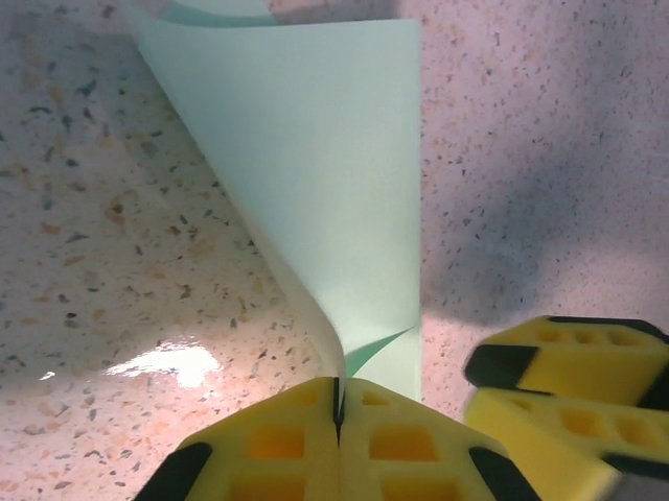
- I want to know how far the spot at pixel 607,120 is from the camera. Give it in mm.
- 210 mm
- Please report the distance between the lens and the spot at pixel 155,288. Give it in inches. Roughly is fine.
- 4 in
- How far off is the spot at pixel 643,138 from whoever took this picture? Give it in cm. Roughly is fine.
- 25 cm
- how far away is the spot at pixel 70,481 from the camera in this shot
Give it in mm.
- 96 mm
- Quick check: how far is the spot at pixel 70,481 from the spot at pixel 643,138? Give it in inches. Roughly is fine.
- 13 in
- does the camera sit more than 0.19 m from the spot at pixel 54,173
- nope
